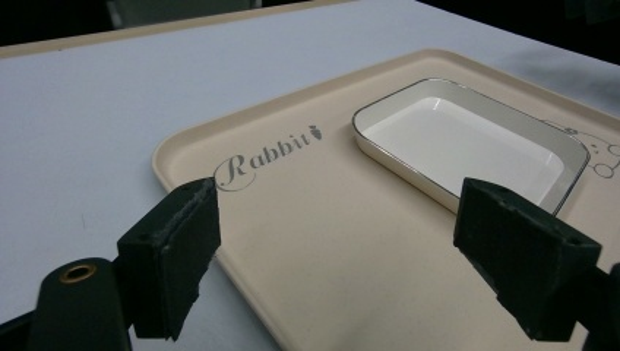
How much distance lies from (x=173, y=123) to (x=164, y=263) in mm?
232

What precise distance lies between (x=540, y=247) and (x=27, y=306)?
8.13 inches

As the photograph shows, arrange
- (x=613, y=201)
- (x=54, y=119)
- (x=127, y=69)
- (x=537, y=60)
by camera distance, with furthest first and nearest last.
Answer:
(x=537, y=60), (x=127, y=69), (x=54, y=119), (x=613, y=201)

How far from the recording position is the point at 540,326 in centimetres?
6.8

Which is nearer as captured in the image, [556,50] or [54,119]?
[54,119]

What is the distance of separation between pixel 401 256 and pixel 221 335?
107 millimetres

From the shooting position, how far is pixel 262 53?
15.23 inches

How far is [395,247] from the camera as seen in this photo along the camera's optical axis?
191mm

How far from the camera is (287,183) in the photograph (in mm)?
223

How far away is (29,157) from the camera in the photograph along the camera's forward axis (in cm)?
22.4

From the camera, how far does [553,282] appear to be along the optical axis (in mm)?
65

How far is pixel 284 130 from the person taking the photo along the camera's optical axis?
0.266 metres

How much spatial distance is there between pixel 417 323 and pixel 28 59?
434mm

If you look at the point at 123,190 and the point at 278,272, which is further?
the point at 123,190

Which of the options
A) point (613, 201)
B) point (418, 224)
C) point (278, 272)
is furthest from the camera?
point (613, 201)

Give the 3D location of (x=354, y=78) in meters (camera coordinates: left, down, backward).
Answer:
(-0.047, -0.103, -0.334)

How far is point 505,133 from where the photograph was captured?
0.293 meters

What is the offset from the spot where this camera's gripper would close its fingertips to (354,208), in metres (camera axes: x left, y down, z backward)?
(-0.020, 0.014, -0.097)

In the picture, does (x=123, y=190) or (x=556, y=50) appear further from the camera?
(x=556, y=50)

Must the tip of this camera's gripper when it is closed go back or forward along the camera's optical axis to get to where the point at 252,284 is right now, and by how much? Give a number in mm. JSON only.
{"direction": "forward", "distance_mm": 53}

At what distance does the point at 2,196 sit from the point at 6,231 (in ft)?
0.107

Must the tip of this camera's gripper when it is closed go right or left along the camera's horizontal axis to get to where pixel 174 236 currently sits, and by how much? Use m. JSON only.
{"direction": "left", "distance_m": 0.038}

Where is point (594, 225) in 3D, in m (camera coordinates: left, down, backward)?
(-0.197, 0.035, -0.218)

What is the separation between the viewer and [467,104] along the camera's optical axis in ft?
1.056

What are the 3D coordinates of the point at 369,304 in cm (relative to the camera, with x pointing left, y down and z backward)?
(-3.0, 6.7, -16.4)

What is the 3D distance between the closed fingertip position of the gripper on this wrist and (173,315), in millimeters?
64

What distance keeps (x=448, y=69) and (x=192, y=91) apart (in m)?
0.300
